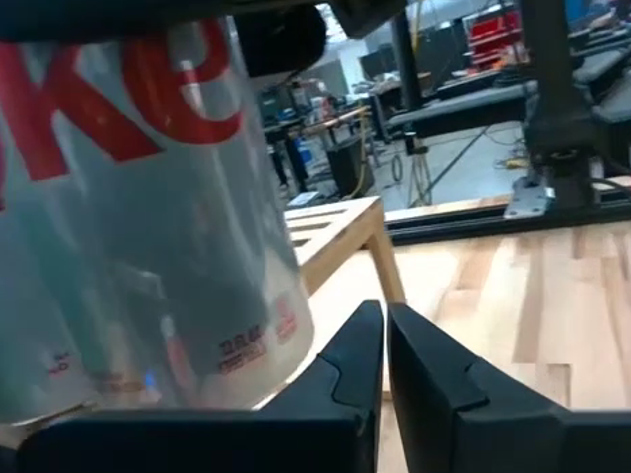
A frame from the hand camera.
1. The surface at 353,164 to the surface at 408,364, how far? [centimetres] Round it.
435 centimetres
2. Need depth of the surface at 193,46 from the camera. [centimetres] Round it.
9 centimetres
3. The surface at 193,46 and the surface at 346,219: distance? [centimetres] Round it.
19 centimetres
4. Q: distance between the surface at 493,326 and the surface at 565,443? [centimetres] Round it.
40 centimetres
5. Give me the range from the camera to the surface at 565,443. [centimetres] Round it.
3 centimetres
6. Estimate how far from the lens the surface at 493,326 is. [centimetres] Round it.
40 centimetres
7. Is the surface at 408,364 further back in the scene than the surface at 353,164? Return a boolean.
false
